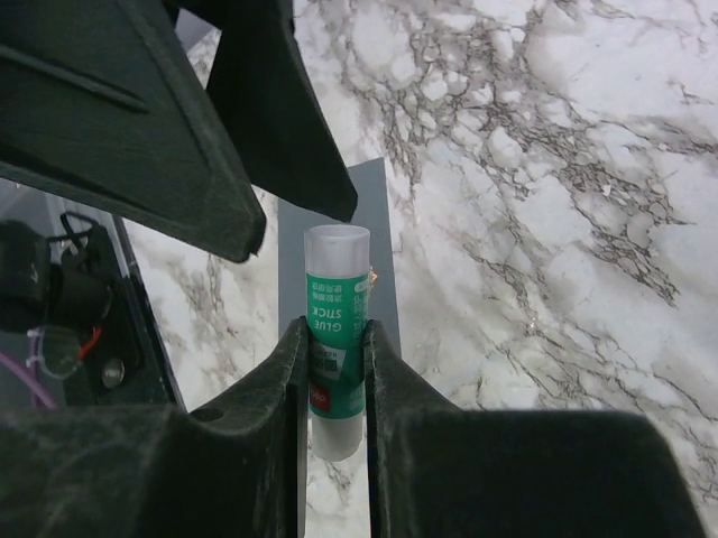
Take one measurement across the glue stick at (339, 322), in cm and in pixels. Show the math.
Real size ≈ 7.9 cm
Edges: (337, 223), (344, 459)
Size in pixels = √((344 − 337)² + (459 − 223)²) = 236 px
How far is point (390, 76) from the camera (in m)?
0.420
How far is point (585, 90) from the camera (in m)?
0.343
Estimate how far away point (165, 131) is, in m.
0.089
